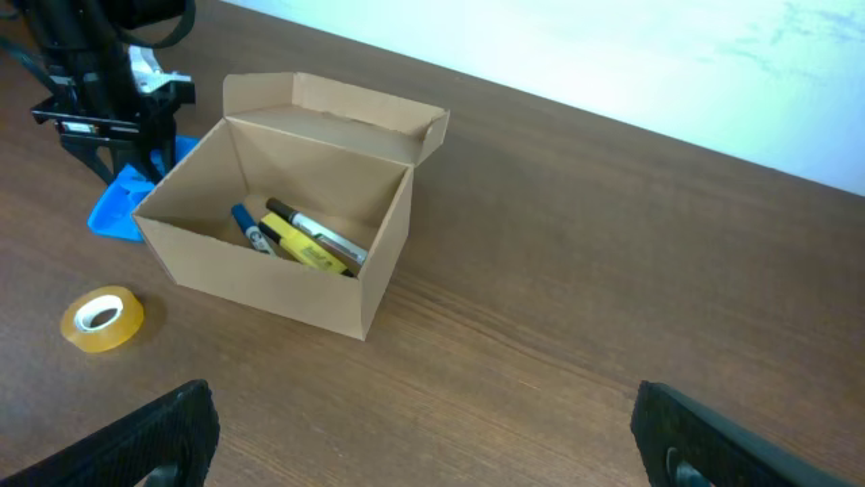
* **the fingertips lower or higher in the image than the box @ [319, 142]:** Lower.
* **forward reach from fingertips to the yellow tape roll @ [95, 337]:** 8.8 inches.
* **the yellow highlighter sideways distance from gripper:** Left by 6.3 inches.
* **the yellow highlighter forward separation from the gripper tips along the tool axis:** 13.5 inches.
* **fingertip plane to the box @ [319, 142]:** 13.3 inches.
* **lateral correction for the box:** Left.
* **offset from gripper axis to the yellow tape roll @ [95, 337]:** Left by 11.0 inches, down by 6.0 inches.
